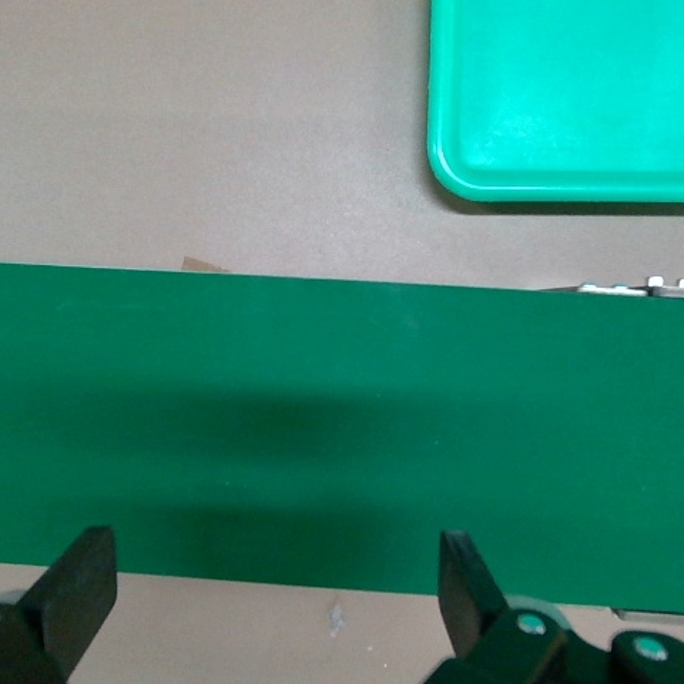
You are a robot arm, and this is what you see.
left or right from the fingertips to the green tray at [610, 100]: right
fingertips to the long dark-green conveyor belt (m): 0.100
the green tray at [610, 100] depth from viewpoint (m): 0.311
wrist image vertical delta from the tool axis to the green tray at [610, 100] (m; positive means up): 0.180
